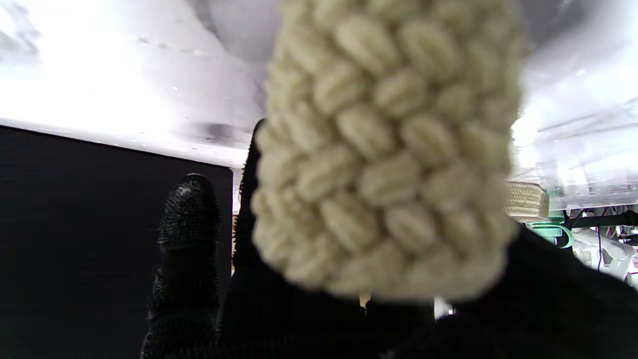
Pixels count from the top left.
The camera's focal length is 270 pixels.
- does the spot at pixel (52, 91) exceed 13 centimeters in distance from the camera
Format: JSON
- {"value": false}
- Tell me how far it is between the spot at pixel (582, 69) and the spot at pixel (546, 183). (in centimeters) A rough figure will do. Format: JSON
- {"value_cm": 26}
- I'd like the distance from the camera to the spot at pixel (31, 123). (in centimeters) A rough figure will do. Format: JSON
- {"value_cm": 10}
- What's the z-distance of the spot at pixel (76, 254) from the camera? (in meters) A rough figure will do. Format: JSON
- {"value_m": 0.11}
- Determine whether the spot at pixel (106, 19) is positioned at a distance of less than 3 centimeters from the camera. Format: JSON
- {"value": false}
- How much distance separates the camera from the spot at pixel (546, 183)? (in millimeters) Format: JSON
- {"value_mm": 280}
